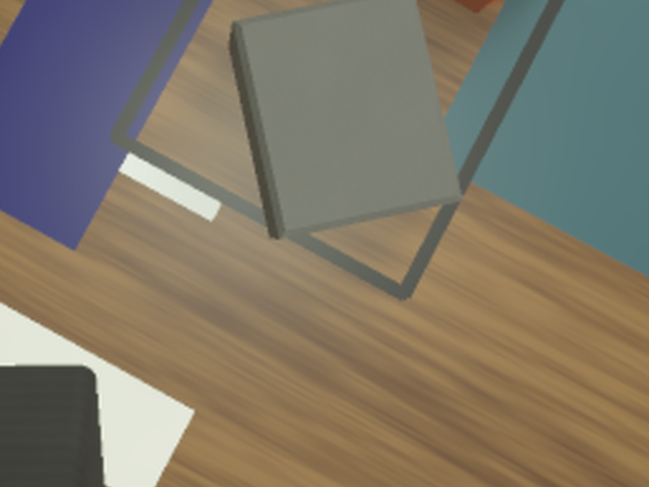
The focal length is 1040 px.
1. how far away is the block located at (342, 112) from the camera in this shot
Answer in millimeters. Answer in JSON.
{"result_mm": 190}
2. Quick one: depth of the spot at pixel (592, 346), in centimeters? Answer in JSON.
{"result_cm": 22.7}
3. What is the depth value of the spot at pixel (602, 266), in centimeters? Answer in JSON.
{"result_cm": 22.7}
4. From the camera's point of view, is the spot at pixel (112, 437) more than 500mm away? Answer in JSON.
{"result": false}
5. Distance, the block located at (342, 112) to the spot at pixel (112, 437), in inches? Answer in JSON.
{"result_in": 3.3}
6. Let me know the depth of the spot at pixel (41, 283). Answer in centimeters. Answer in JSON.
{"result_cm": 21.3}
